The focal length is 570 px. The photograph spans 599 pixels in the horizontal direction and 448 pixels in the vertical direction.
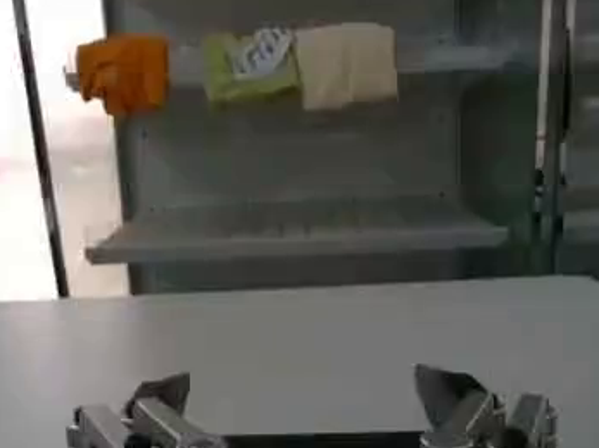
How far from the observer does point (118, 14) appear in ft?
5.00

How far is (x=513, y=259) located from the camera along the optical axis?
1217mm

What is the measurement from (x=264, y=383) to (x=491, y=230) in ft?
2.96

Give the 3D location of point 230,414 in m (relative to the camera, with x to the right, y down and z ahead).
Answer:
(-0.049, 0.135, 0.395)

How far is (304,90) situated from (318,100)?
3.4 cm

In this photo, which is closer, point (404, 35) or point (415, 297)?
point (415, 297)

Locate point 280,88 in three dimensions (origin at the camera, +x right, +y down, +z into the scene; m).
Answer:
(-0.038, -0.263, 1.143)

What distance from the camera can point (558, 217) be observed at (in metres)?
1.09

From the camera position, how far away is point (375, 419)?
379 millimetres

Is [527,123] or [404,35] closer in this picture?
[527,123]

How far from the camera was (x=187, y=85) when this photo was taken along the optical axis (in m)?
1.18

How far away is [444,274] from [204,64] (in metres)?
0.85

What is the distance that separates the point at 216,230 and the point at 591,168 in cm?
99.1

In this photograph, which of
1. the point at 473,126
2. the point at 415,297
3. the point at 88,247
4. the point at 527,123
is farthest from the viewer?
the point at 473,126

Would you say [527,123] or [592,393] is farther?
[527,123]

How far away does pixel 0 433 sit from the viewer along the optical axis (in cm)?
38.3

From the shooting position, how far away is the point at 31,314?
62.8 centimetres

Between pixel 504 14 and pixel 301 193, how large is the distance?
654mm

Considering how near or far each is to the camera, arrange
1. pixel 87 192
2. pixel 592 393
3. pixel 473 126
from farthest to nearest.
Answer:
1. pixel 87 192
2. pixel 473 126
3. pixel 592 393

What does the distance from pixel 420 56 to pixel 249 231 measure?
511 mm

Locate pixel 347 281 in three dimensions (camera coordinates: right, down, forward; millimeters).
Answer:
(133, 161, 1581)

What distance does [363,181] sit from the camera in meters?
1.56

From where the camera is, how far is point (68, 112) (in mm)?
1756
